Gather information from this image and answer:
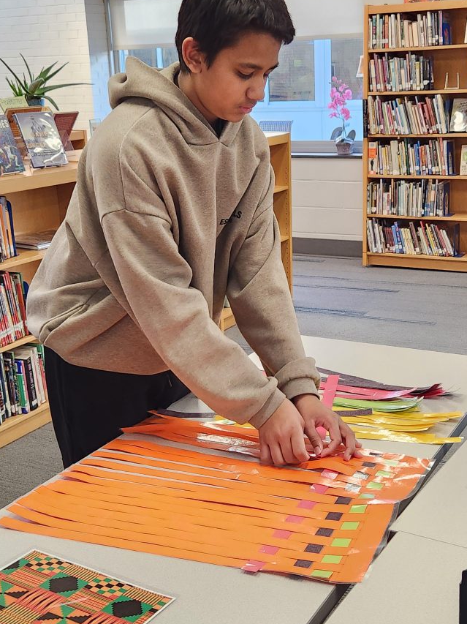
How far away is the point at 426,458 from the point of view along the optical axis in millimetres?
1355

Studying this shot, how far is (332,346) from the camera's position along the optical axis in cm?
201

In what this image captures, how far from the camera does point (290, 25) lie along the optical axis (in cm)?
127

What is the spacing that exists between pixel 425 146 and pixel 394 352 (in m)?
4.30

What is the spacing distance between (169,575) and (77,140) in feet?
12.1

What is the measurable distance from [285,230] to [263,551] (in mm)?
3931

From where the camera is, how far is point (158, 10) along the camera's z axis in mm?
7254

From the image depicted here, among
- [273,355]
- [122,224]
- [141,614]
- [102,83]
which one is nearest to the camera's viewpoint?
[141,614]

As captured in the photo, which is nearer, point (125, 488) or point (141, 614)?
point (141, 614)

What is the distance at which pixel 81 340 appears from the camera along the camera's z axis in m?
1.44

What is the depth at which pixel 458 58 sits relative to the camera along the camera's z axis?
5.81 meters

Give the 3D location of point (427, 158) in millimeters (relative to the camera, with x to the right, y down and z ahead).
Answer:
(1491, -1181, 5897)

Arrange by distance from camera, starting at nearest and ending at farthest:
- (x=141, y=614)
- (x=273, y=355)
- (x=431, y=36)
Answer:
(x=141, y=614) < (x=273, y=355) < (x=431, y=36)

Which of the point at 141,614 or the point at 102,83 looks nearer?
the point at 141,614

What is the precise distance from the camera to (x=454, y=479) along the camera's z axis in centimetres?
129

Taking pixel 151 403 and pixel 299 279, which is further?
pixel 299 279

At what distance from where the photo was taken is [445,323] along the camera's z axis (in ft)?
15.4

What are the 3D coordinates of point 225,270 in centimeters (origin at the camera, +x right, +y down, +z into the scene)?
(-2, -8, 157)

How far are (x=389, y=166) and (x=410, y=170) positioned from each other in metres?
0.17

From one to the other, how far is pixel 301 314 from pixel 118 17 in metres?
4.04

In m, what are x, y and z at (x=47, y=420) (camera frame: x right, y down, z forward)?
(-0.86, 0.50, 3.56)

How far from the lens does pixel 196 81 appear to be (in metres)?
1.31

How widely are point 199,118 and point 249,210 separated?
0.75ft
